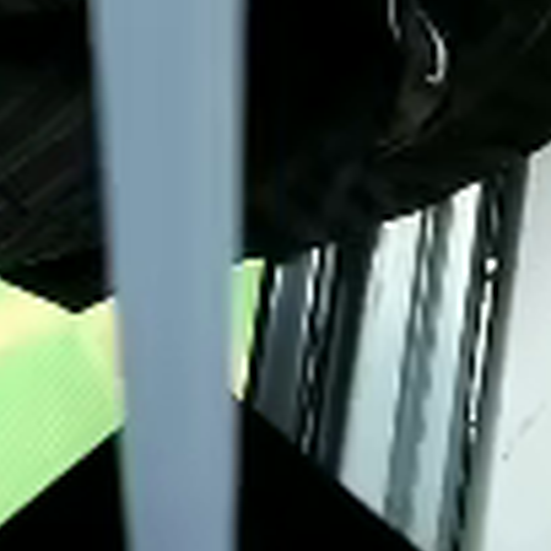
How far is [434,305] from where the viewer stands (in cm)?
38.0

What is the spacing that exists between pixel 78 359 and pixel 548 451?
13.7cm

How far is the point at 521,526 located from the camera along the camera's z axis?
0.380 meters

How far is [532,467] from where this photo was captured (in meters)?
0.381

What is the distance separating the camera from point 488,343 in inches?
14.99

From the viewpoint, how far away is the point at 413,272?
1.246 feet

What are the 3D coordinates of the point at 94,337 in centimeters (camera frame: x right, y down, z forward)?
(-5.0, 1.7, 35.6)

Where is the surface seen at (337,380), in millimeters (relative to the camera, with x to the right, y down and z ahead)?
(18, 30, 374)

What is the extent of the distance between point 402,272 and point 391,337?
0.75 inches

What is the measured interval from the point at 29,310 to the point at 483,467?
0.137 m

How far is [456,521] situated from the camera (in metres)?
0.378

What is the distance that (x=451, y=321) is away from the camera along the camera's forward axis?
1.245 feet

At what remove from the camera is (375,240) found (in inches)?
14.95

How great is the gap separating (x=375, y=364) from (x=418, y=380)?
0.52 inches

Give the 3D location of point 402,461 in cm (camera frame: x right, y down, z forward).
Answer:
(3.6, 5.3, 37.6)

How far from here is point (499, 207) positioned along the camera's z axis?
38.6 centimetres

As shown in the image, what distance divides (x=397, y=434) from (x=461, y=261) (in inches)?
2.10

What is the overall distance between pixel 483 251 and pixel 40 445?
139 mm
